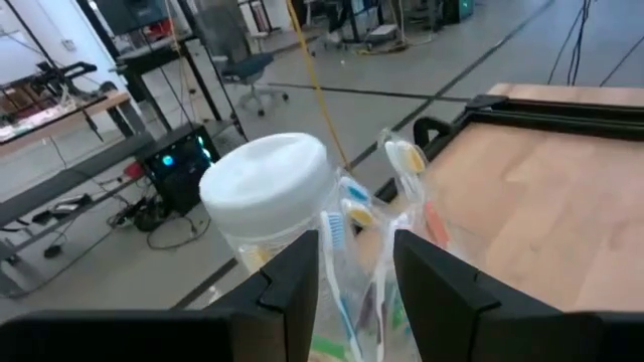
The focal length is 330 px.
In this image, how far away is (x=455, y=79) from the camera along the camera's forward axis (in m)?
2.87

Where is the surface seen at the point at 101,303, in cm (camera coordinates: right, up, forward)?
(-123.1, -65.6, 177.7)

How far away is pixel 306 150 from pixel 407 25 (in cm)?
490.2

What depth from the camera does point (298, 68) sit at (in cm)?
431.3

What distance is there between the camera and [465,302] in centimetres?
6.2

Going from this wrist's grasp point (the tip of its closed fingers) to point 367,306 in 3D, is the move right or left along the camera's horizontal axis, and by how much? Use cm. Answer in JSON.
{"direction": "right", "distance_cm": 2.3}

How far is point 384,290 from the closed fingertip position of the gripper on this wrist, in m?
0.15

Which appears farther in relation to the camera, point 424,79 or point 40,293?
point 424,79

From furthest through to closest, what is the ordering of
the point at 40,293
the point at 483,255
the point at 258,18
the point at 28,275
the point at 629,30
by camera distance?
the point at 258,18, the point at 629,30, the point at 28,275, the point at 40,293, the point at 483,255

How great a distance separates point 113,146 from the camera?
2180 millimetres

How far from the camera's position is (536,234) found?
0.39 metres

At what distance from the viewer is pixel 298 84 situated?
3.84m

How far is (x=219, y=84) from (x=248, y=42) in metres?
0.59

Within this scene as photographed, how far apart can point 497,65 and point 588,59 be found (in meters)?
0.64

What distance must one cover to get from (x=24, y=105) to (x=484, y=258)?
326.5cm

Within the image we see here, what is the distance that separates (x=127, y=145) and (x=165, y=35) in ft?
3.58

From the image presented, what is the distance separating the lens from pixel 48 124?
1.88 m

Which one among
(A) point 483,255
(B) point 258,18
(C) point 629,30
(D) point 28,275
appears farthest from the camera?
(B) point 258,18

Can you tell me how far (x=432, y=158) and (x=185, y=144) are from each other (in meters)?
2.04

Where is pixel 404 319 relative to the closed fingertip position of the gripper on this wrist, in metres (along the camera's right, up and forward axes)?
(0.053, -0.089, 0.149)

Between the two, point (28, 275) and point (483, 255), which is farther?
point (28, 275)

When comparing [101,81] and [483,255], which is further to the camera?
[101,81]

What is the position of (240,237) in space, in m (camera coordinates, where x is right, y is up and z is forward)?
(-0.061, -0.039, 0.239)

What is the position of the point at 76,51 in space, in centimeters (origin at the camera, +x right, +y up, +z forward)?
(-289.8, 155.2, 377.2)

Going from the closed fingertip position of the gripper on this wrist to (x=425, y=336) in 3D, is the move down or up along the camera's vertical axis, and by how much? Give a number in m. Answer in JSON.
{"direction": "down", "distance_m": 0.019}

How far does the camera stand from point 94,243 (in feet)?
7.54

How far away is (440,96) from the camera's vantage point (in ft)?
8.83
